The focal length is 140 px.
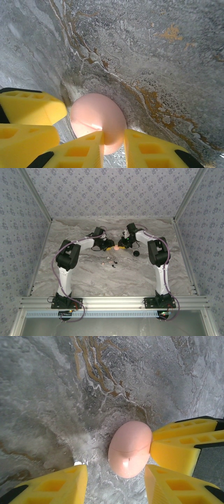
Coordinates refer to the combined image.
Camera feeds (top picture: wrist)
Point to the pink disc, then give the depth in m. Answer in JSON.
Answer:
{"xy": [94, 115], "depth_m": 0.092}

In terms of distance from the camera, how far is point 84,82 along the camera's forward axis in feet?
0.397

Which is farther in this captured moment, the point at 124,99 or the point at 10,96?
the point at 10,96

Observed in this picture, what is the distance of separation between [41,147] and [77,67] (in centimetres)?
6.7

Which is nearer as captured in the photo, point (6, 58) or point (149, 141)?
point (149, 141)

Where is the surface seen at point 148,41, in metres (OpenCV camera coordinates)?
(0.020, -0.024, 0.076)

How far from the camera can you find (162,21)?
0.069 m

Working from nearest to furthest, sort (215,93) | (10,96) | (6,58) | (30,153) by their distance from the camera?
(215,93) < (30,153) < (10,96) < (6,58)

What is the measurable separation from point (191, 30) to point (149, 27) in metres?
0.021

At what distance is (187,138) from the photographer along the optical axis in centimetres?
7.9

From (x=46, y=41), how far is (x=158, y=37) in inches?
4.54

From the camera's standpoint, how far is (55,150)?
65 mm

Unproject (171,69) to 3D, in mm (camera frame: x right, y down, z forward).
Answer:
(32, -8, 73)

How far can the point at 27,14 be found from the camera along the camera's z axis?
0.145 metres

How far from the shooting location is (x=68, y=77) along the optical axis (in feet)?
0.438

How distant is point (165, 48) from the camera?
7.2 centimetres

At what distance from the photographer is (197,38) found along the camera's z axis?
0.062 metres

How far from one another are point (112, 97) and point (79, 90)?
0.038 m
